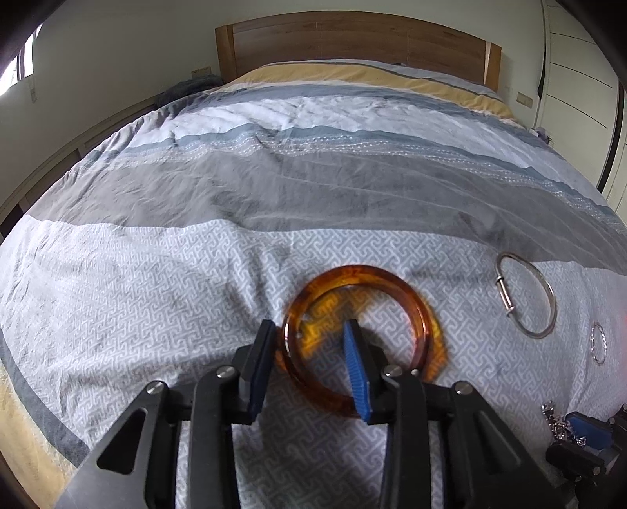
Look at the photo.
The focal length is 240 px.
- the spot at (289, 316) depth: 11 centimeters.
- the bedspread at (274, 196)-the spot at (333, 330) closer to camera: The spot at (333, 330).
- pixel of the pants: Not visible.
